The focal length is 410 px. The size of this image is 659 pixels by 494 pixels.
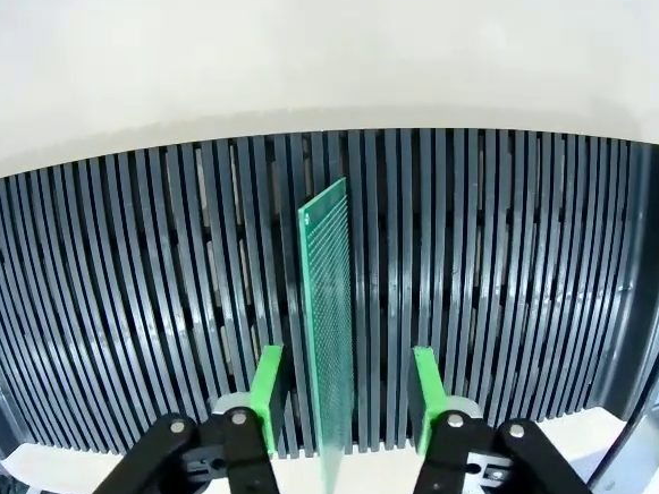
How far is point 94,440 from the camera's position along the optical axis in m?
0.212

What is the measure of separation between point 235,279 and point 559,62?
0.207 meters

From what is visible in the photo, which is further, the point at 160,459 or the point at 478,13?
the point at 478,13

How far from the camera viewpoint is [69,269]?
0.180 m

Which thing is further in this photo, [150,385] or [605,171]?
[150,385]

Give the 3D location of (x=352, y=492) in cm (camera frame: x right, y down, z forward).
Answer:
(1.5, 17.7, 25.6)

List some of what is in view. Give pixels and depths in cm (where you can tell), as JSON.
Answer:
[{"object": "BCB", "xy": [327, 281]}, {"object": "slotted rack", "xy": [523, 269], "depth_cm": 19.1}]

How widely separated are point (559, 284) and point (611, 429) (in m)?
0.196

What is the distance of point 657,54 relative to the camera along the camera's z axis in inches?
7.15

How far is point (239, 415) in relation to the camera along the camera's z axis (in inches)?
3.97

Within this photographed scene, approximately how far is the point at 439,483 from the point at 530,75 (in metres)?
0.199

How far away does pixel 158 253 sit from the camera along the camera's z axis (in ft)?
0.586

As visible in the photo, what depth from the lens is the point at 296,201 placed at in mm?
177

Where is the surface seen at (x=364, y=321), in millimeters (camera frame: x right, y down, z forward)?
(17, 36, 193)

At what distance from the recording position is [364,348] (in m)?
0.198

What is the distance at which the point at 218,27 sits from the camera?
0.172 m

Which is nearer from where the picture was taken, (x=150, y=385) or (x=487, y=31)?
(x=487, y=31)

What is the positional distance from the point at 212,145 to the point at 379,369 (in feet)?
0.446
